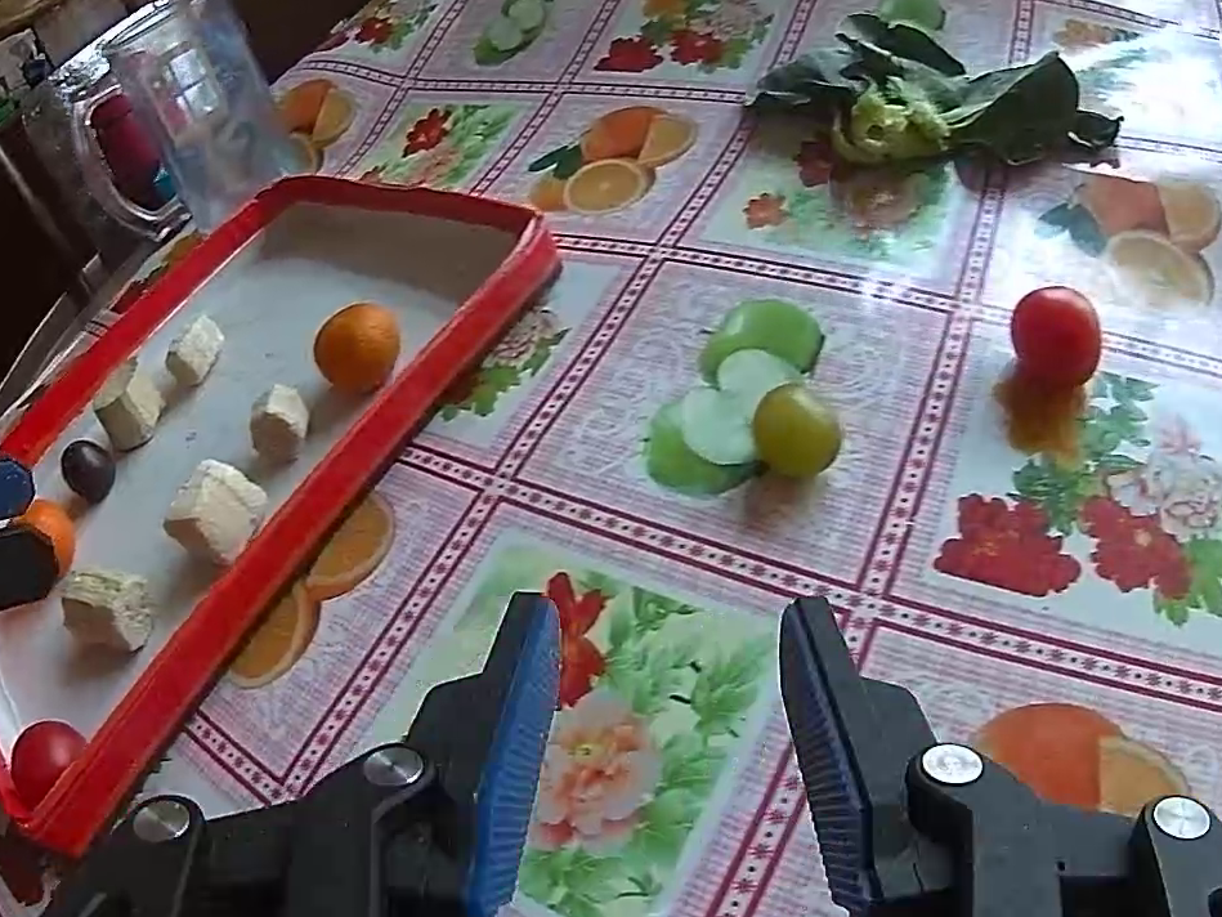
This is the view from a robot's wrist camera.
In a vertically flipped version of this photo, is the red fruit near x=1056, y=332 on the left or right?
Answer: right
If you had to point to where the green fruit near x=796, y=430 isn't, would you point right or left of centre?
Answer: left
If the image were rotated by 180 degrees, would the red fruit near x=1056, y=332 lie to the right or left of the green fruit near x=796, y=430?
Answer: left
